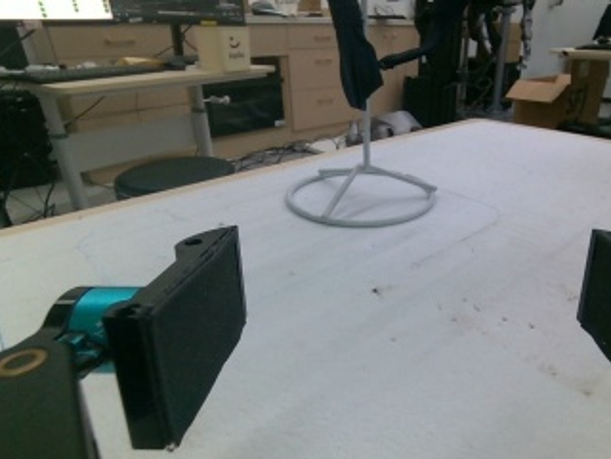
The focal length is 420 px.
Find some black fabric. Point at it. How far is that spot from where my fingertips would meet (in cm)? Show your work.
Where the fingertips would meet: pixel (408, 252), depth ≈ 11.2 cm
Black fabric: pixel (359, 71), depth ≈ 26.3 cm
Ahead = object depth − fingertip depth = 26.3 − 11.2 = 15.1 cm
Right of the fingertips ≈ -1.6 cm
Down from the fingertips ≈ -10.6 cm
Straight-line distance = √(ahead² + right² + down²) = √(15.1² + (-1.6)² + (-10.6)²) = 18.5 cm
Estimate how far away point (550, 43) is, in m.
4.24
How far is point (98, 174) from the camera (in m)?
2.22
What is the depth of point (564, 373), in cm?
18.9
